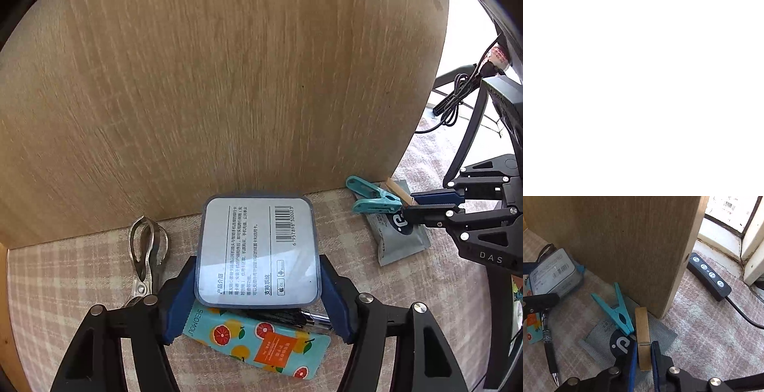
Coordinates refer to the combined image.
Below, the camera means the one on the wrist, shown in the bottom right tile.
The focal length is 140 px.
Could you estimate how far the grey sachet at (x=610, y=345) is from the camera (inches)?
It's about 4.8 inches away.
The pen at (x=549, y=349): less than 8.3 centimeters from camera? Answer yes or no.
No
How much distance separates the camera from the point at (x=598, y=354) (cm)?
11.7 centimeters from the camera.
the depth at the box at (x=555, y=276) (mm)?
Its depth is about 134 millimeters.
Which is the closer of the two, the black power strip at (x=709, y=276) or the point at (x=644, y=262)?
Closer: the point at (x=644, y=262)
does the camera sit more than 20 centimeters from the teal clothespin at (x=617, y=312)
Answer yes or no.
No
